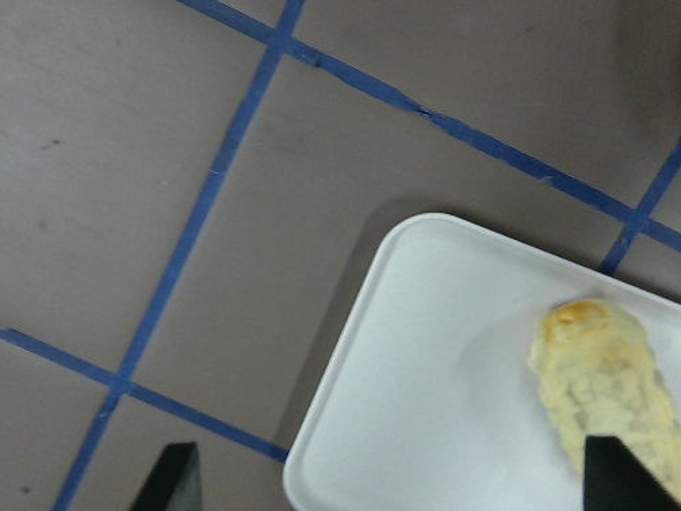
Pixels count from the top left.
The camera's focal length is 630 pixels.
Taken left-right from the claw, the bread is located 13 cm right.
